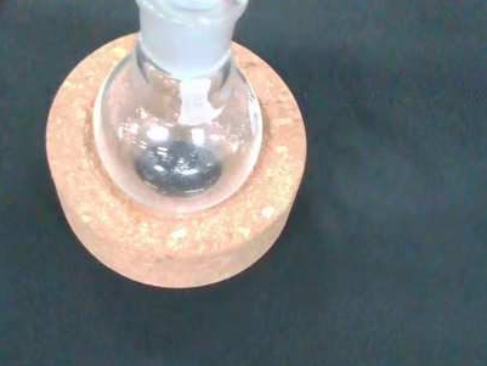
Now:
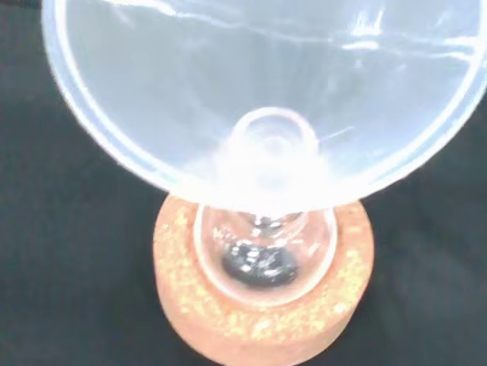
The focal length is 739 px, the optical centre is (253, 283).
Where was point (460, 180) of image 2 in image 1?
[407, 68]
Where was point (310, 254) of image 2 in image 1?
[233, 151]
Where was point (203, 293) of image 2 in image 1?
[108, 199]
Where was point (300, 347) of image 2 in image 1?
[225, 258]
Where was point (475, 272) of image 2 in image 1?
[423, 171]
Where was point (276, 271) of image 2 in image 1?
[194, 172]
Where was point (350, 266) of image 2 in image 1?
[279, 164]
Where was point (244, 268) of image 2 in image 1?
[156, 169]
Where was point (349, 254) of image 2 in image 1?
[278, 150]
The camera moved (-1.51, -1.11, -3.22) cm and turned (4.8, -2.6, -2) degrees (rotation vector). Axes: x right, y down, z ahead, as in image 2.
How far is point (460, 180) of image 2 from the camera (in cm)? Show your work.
In image 1: (407, 68)
Lens distortion: small
Corrected for the turn = (407, 68) rotated by (-4.8, 2.6, 2) degrees = (445, 138)
Shift in y = 138 - 180 = -42 px
Pixels from centre = 138 - 283 = -145 px
Depth = (focal length * move down - pixels from centre * move ahead) / shift = (739 * (-1.11) - (-145) * (-3.22)) / (-42) = (-820.29 - 466.9) / (-42) = -1287.19 / (-42) = 30.6 cm
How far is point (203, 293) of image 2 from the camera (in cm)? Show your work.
In image 1: (108, 199)
Lens distortion: small
Corrected for the turn = (108, 199) rotated by (-4.8, 2.6, 2) degrees = (145, 257)
Shift in x = 145 - 203 = -58 px
Pixels from centre = 145 - 253 = -108 px
Depth = (focal length * move right - pixels from centre * move ahead) / shift = (739 * (-1.51) - (-108) * (-3.22)) / (-58) = (-1115.89 - 347.76) / (-58) = -1463.65 / (-58) = 25.2 cm
